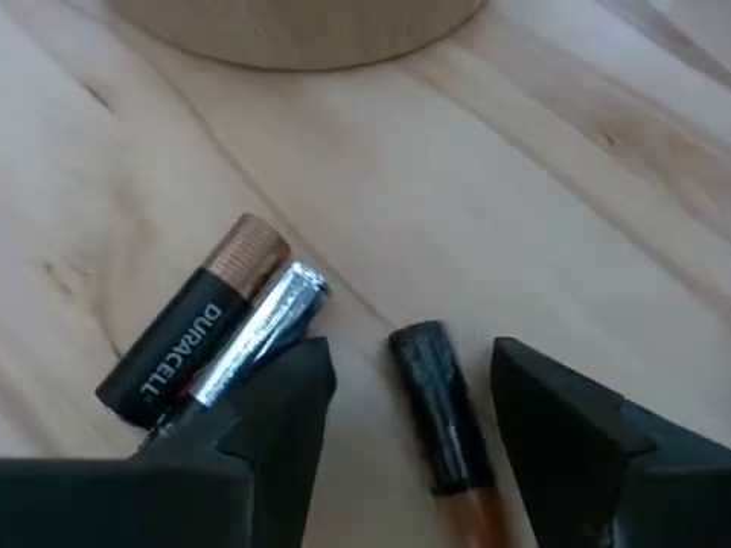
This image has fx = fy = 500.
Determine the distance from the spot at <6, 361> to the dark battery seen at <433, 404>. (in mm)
90 mm
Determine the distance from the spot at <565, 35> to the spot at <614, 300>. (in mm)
81 mm
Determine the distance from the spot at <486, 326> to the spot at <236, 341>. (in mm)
56 mm
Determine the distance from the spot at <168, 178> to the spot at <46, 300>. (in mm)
39 mm
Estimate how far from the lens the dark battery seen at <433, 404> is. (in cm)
10.3 cm
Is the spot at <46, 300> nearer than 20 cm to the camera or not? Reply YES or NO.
YES
